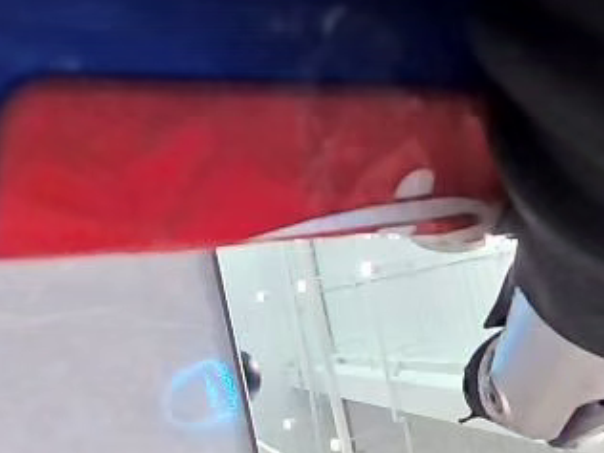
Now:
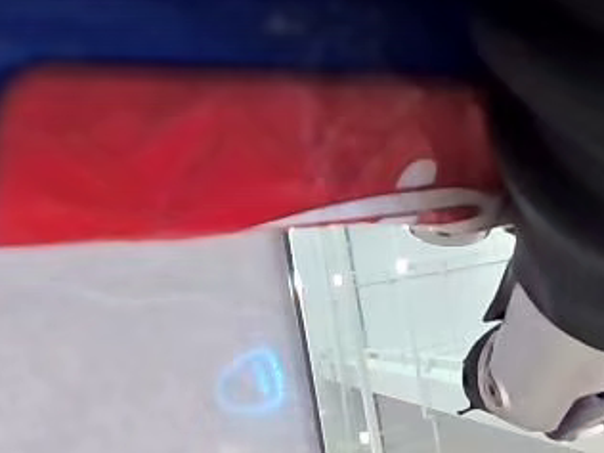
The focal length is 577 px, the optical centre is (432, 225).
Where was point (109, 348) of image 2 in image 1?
[10, 379]
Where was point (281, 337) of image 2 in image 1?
[214, 355]
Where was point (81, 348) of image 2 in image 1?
out of view
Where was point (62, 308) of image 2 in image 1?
out of view
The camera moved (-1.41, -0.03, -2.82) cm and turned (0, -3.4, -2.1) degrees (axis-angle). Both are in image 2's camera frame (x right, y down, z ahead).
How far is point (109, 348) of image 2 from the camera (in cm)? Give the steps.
Match in image 1: (10, 379)
Lens distortion: small
Without the rotation = (10, 379) rotated by (0, 3.4, 2.1) degrees = (55, 358)
Parallax in x = 55 - 109 = -54 px
Pixels from centre = 55 - 432 = -377 px
Depth = (focal length * move right - pixels from centre * move ahead) / parallax = (577 * (-1.41) - (-377) * (-2.82)) / (-54) = (-813.57 - 1063.14) / (-54) = -1876.71 / (-54) = 34.8 cm
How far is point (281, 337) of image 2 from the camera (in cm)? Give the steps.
Match in image 1: (214, 355)
Lens distortion: small
Without the rotation = (214, 355) rotated by (0, 3.4, 2.1) degrees = (248, 345)
Parallax in x = 248 - 281 = -33 px
Pixels from centre = 248 - 432 = -184 px
Depth = (focal length * move right - pixels from centre * move ahead) / parallax = (577 * (-1.41) - (-184) * (-2.82)) / (-33) = (-813.57 - 518.88) / (-33) = -1332.45 / (-33) = 40.4 cm
